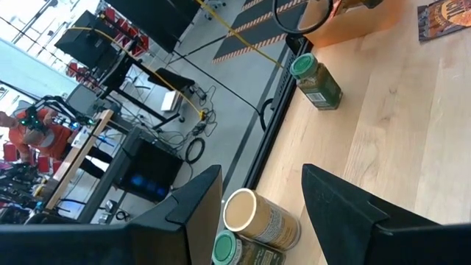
[request] So is the green-lidded jar seen at (x=318, y=85) left of the fingers, or right of them?
[reply] Right
